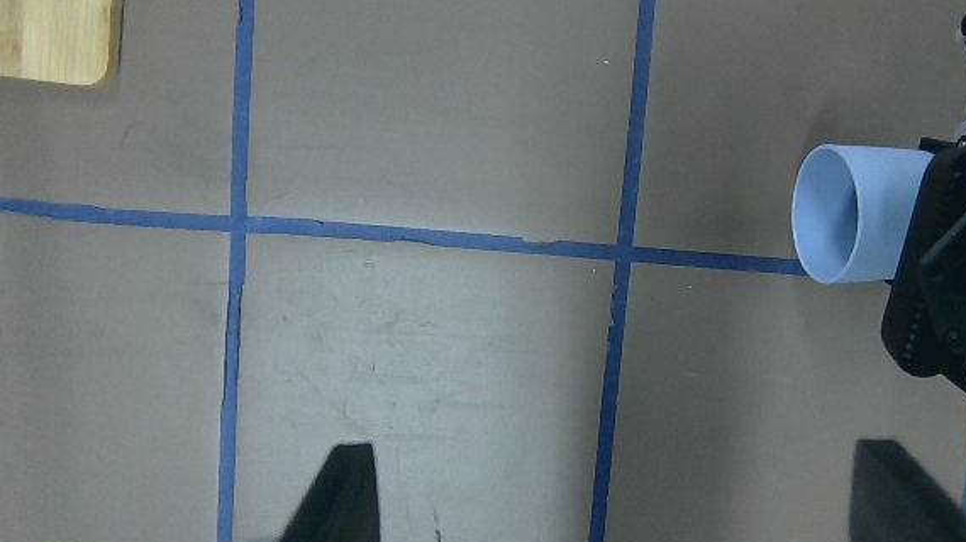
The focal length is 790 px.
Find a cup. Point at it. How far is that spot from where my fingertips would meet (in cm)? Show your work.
Where the fingertips would meet: at (613, 458), depth ≈ 15.9 cm
Cup: at (868, 226), depth ≈ 41.2 cm
Ahead = object depth - fingertip depth = 41.2 - 15.9 = 25.3 cm
Right of the fingertips ≈ 15.1 cm
Down from the fingertips ≈ -5.9 cm
Total distance = √(ahead² + right² + down²) = √(25.3² + 15.1² + (-5.9)²) = 30.0 cm
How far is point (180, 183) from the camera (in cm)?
48.4
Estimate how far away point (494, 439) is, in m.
0.51
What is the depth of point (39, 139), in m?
0.48
